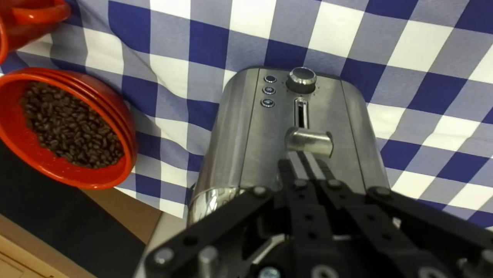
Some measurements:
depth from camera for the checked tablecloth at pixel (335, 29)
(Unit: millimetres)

Approximately 271 millimetres.

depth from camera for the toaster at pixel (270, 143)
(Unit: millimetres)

Approximately 209 millimetres.

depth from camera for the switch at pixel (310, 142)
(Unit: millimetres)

Approximately 179 millimetres.

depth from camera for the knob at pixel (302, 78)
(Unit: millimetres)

Approximately 251 millimetres.

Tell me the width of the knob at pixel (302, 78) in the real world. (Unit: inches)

roughly 1.0 inches

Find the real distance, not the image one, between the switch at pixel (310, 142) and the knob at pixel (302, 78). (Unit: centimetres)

About 9.1 centimetres.

